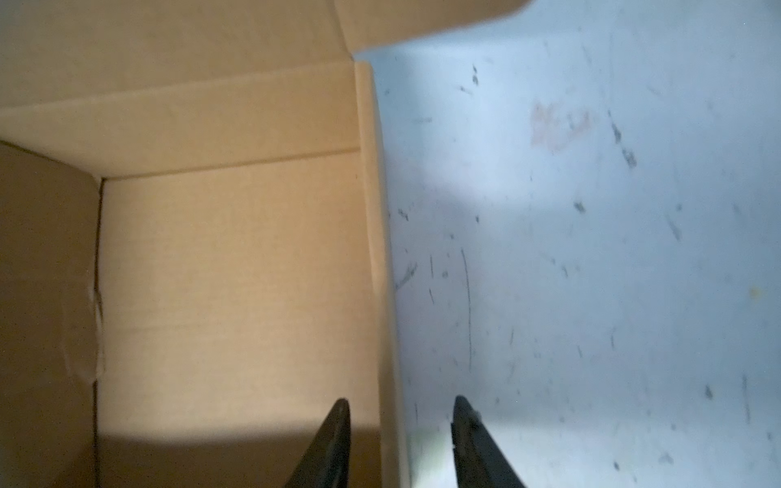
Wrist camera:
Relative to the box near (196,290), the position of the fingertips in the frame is lower.
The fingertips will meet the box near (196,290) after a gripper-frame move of 3.9 inches left, 0.4 inches up and 2.0 inches forward.
